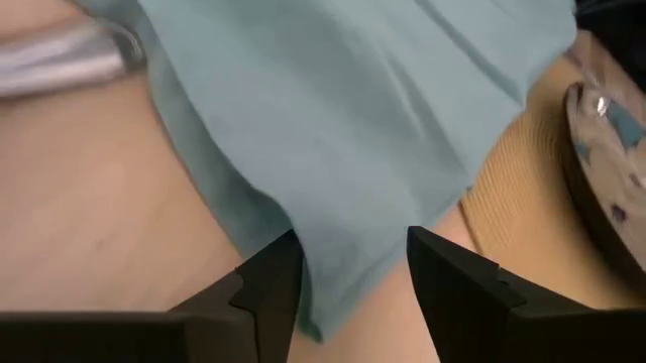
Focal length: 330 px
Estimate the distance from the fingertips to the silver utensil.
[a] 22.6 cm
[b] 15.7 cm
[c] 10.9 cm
[c]
